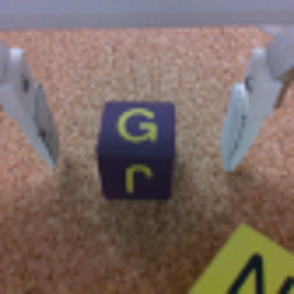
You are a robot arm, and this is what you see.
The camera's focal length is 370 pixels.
- How far off is the yellow block at pixel x=260, y=264 from whoever took this picture? Answer in cm. Number only.
= 11.5
- Between the yellow block at pixel x=260, y=264 and the purple block at pixel x=148, y=152, how far is it? Answer in cm. Number only.
= 5.8
- How far back from the lens is the purple block at pixel x=148, y=152? Answer in cm. Number only.
= 14.5
- How long is the purple block at pixel x=148, y=152, as best you can tell? Answer in cm. Number only.
= 4.3
- What's the grasp width for the purple block at pixel x=148, y=152? Answer in cm. Number only.
= 2.9
